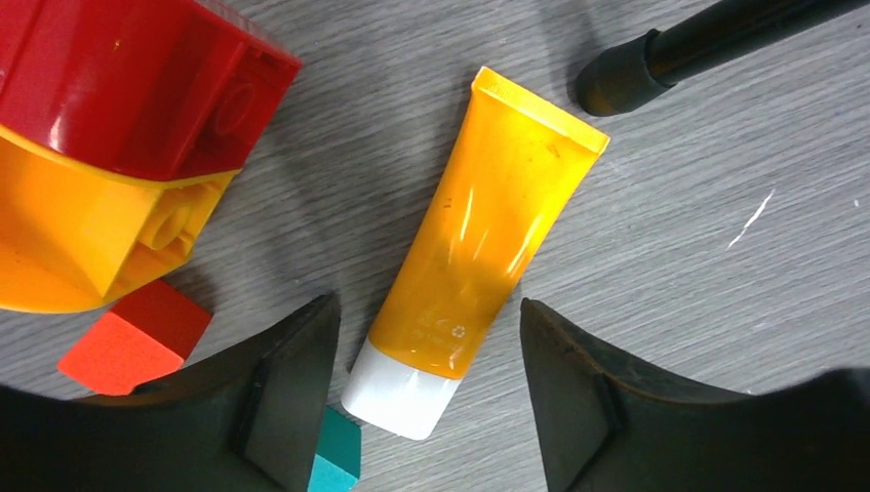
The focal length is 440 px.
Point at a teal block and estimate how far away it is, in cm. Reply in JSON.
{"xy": [340, 443], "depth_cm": 15.4}
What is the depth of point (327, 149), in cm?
13.3
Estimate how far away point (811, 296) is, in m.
0.176
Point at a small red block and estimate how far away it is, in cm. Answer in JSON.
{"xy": [134, 349], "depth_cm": 12.1}
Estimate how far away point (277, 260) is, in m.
0.143
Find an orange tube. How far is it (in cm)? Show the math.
Pixel: (526, 149)
Opposite edges: (374, 404), (546, 102)
Apparent size = √((546 - 374)² + (404 - 102)²) = 348 px
Physical size ≈ 10.8 cm
Distance from the camera = focal length · physical size / apparent size = 440 · 10.8 / 348 = 13.7 cm
